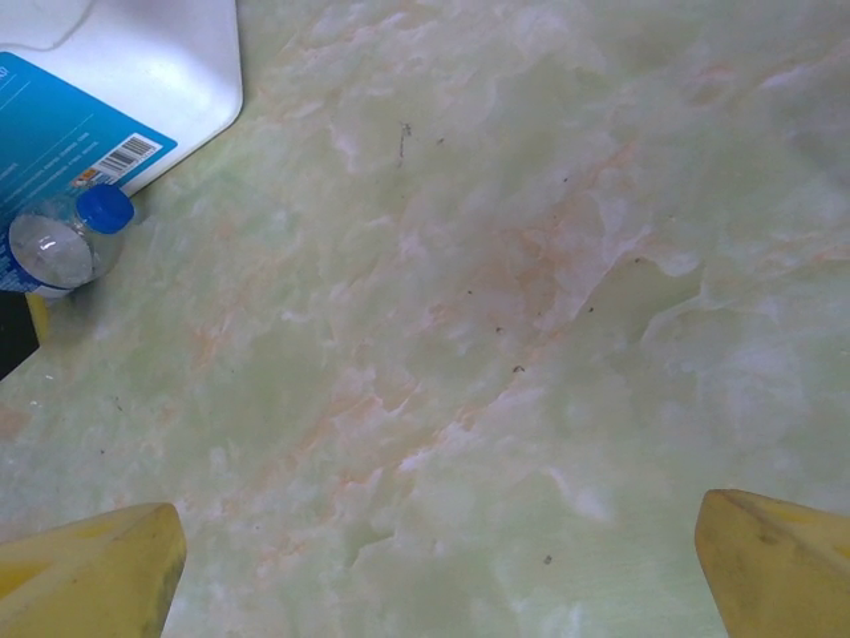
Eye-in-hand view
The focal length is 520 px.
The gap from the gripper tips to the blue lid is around 347 millimetres.
